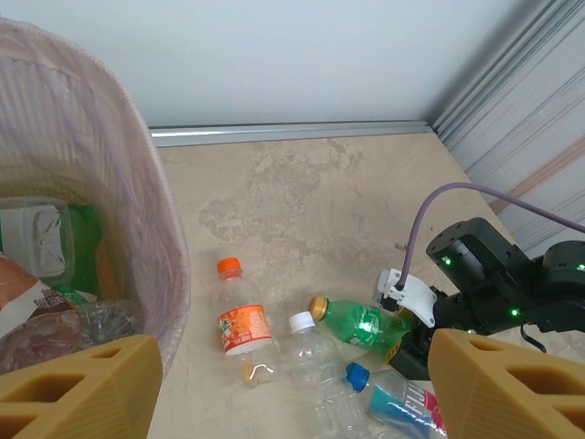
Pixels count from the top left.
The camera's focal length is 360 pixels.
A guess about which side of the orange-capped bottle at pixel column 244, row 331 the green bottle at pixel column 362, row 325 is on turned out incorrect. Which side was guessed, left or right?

left

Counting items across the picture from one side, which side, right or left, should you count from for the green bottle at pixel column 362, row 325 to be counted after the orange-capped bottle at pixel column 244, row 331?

left

